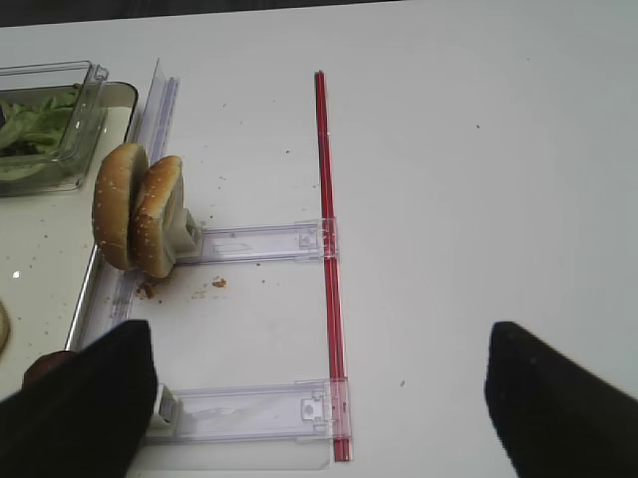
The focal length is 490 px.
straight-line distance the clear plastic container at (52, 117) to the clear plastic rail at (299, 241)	280mm
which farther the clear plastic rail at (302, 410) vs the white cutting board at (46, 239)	the white cutting board
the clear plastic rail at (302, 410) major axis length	118mm
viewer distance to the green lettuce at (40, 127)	470mm
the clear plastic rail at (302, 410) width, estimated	34mm
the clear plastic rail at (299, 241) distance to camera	408mm
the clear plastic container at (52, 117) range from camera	478mm
